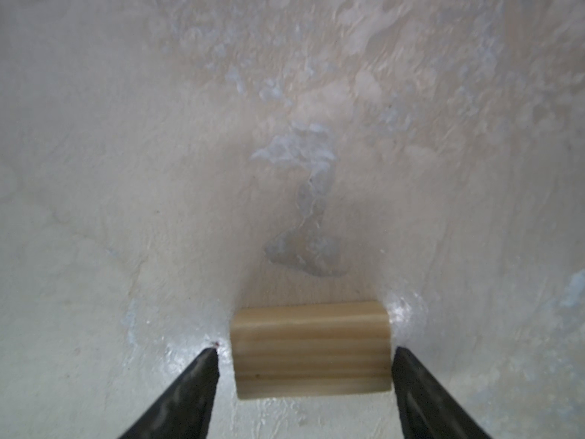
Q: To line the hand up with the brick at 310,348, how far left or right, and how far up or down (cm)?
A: 0.3 centimetres to the right / 0.7 centimetres up
